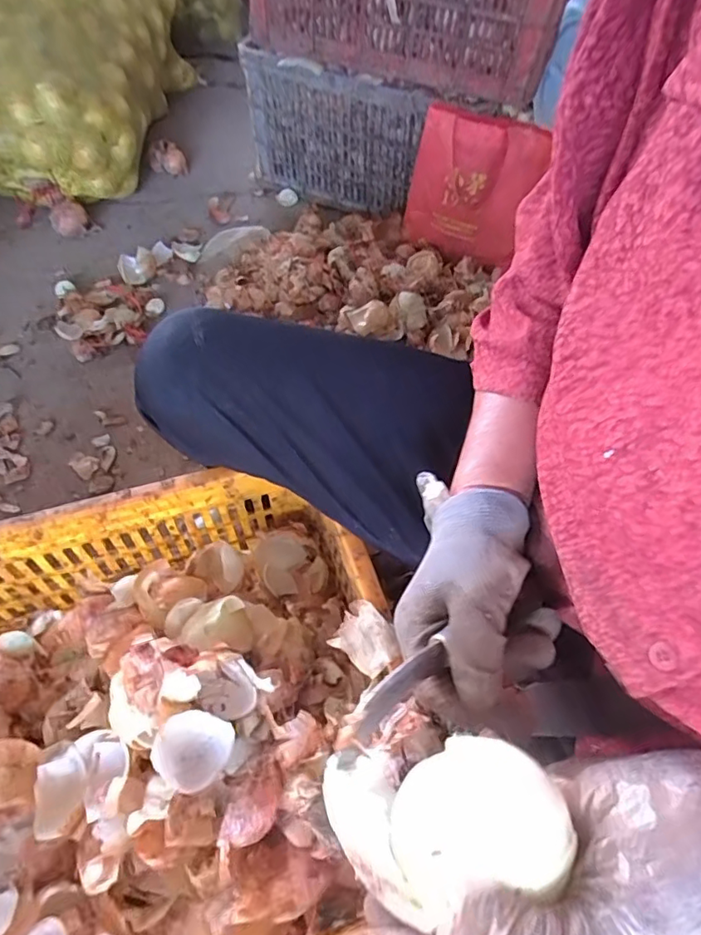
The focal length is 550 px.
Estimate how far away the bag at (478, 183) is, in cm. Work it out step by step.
Endpoints: (492, 116), (457, 256)
Actual span ≈ 25.3 cm
Apparent span = sqrt((492 - 457)^2 + (256 - 116)^2) = 144 px
Depth = focal length * actual span / apparent span = 550 * 25.3 / 144 = 96.6 cm
